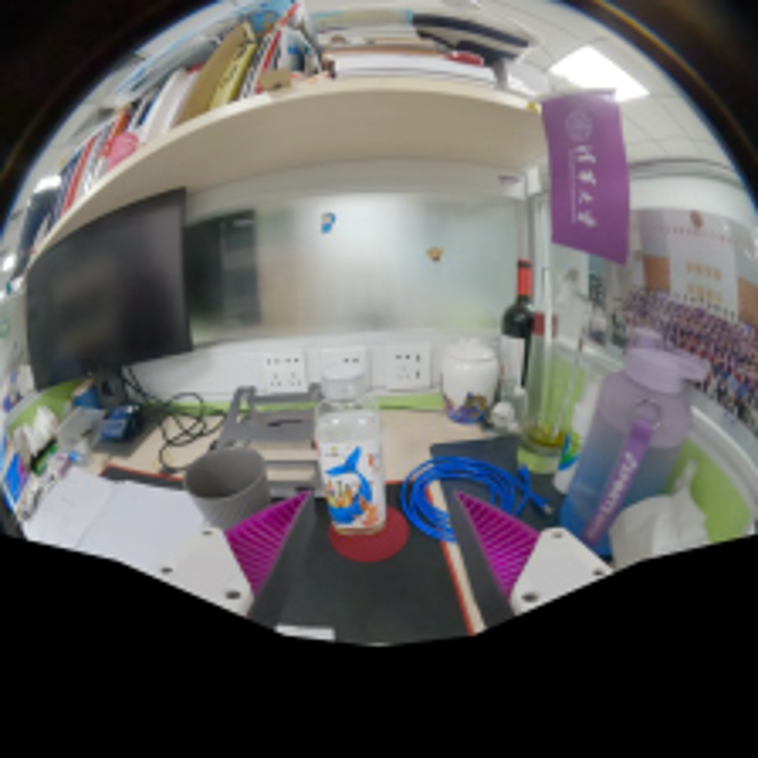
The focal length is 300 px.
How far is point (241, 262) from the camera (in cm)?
49.1
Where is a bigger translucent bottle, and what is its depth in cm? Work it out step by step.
Location: (350, 431)
Edge pixels: (320, 452), (381, 448)
Size in pixels = √((381 - 320)² + (452 - 448)²) = 61 px
Physical size ≈ 5.2 cm
Distance = focal length × physical size / size in pixels = 300 × 5.2 / 61 = 25.6 cm
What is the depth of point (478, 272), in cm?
52.2
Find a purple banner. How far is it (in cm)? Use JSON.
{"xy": [597, 197], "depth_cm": 17.7}
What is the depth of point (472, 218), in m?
0.48
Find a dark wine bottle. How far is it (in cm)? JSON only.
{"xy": [516, 319], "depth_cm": 46.2}
